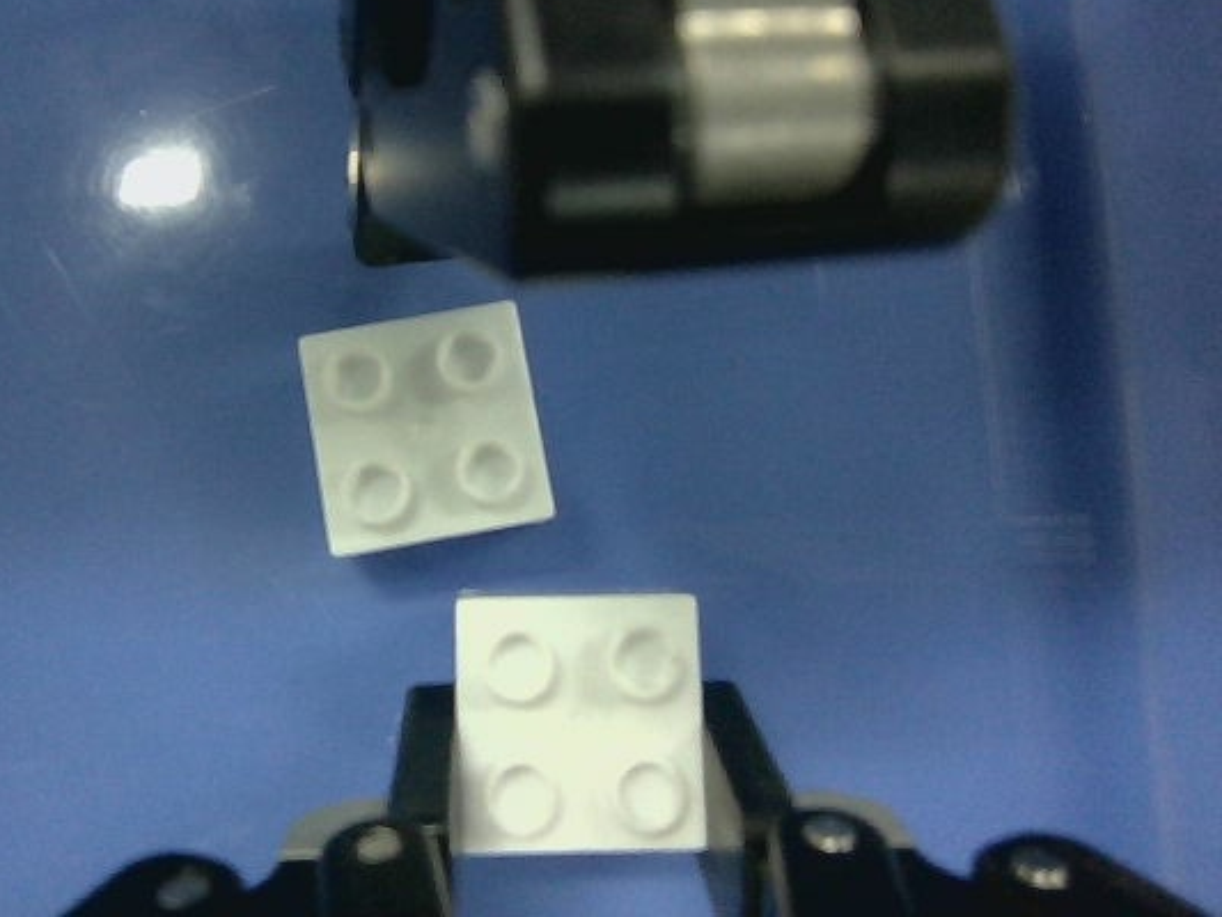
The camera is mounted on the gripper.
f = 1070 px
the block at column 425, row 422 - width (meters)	0.032
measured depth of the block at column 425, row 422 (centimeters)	15.0
